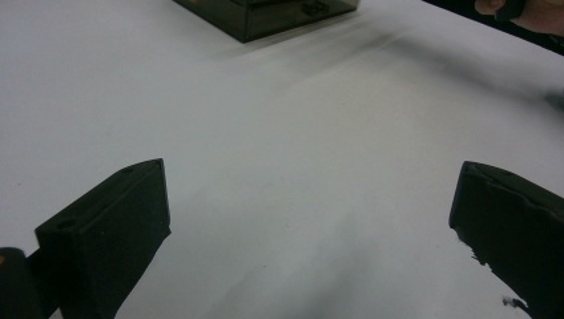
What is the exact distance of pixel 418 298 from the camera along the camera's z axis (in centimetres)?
14.4

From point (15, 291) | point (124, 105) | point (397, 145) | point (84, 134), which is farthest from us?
point (397, 145)

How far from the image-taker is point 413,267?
0.155 meters

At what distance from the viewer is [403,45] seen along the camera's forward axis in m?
0.369

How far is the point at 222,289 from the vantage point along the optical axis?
0.429 ft

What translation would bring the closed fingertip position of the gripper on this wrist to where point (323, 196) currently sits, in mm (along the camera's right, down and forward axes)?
(16, 15, 65)

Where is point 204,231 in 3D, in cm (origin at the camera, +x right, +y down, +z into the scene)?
(-4.0, 3.7, 14.8)

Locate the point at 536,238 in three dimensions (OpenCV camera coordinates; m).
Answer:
(0.057, 0.018, 0.064)

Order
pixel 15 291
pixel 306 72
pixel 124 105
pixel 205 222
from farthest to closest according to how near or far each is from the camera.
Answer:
pixel 306 72 → pixel 124 105 → pixel 205 222 → pixel 15 291

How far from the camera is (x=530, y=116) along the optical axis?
0.981ft

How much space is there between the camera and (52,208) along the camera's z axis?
14.3 cm

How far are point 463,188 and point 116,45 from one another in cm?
28.4

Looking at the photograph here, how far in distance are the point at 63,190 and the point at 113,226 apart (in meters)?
0.116

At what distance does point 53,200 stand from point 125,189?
0.110 m

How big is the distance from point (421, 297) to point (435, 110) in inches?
7.39

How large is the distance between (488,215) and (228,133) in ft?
0.523

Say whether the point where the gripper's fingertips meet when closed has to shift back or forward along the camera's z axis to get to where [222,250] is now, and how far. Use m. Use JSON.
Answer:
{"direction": "forward", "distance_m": 0.030}

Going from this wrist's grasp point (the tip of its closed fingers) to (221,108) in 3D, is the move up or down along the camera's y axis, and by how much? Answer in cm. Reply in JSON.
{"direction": "up", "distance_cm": 4.7}

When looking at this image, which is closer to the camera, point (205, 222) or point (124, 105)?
point (205, 222)

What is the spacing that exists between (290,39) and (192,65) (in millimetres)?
125

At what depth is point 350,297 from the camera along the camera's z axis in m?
0.138

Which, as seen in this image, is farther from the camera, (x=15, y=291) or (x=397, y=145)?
(x=397, y=145)

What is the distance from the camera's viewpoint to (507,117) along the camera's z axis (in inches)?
11.37

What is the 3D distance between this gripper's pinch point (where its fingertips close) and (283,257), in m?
0.054

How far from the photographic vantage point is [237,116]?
216 millimetres

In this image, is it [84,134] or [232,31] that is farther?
[232,31]

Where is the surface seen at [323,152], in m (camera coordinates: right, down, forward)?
(0.030, -0.005, 0.206)
